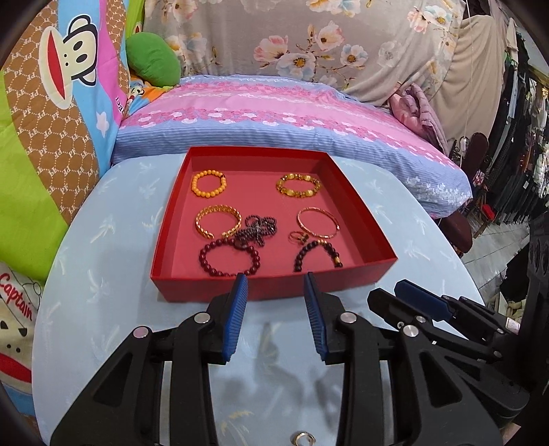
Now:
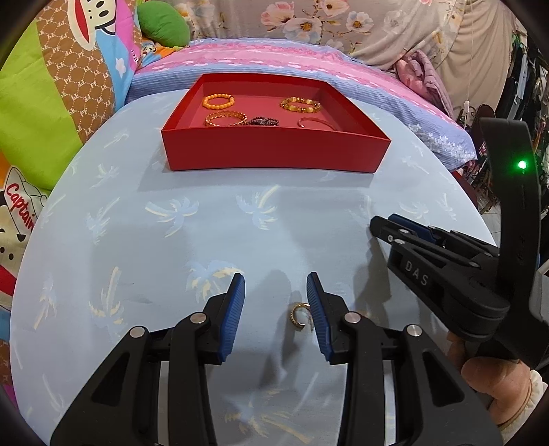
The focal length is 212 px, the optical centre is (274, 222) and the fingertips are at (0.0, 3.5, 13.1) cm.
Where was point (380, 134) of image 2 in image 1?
[386, 251]
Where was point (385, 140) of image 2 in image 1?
[391, 260]
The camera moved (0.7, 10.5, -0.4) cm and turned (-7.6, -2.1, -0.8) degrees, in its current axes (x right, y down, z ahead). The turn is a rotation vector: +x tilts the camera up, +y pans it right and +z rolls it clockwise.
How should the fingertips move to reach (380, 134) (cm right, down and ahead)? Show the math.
Same point in image 1: (386, 251)
Lens distortion: too large to triangulate
Estimated depth ≈ 21.4 cm
Right of the camera ≈ 12.6 cm
Down from the camera ≈ -10.5 cm
From the fingertips = (right, down, depth) − fingertips = (12.6, -10.5, 21.4) − (0.0, 3.5, 13.1) = (12.6, -14.0, 8.3) cm
Between the fingers? no
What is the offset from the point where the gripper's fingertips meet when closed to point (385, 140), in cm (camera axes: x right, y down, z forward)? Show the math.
Same point in image 1: (391, 260)
Lens distortion: too large to triangulate
Estimated depth ≈ 19.6 cm
Right of the camera ≈ 12.1 cm
Down from the camera ≈ -9.0 cm
From the fingertips = (right, down, depth) − fingertips = (12.1, -9.0, 19.6) − (0.0, 3.5, 13.1) = (12.1, -12.5, 6.5) cm
Between the fingers? no
